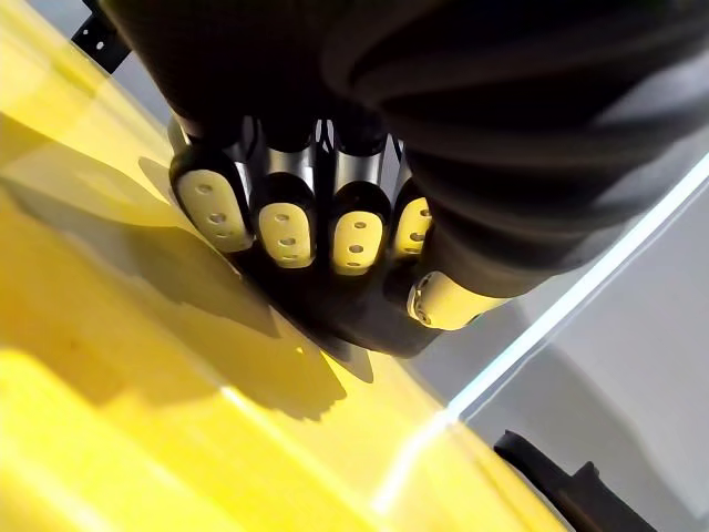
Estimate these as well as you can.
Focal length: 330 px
The point at (399,395) vs the point at (317,187), which is nearer the lens?
the point at (317,187)

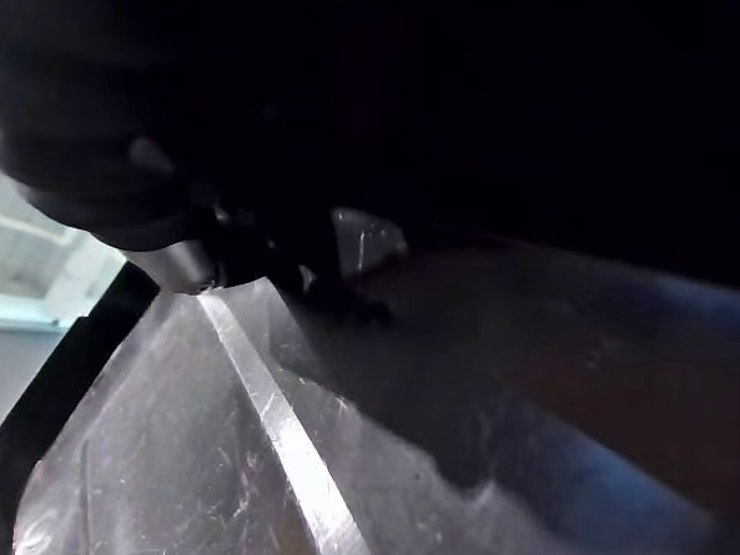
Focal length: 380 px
The point at (481,533) vs the point at (200,256), which is nearer the lens?
the point at (481,533)

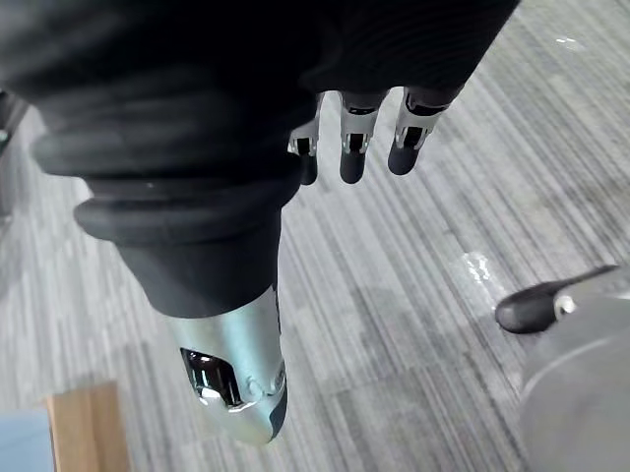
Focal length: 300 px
The point at (123,321) vs the point at (320,410), which is nearer the lens?
the point at (320,410)

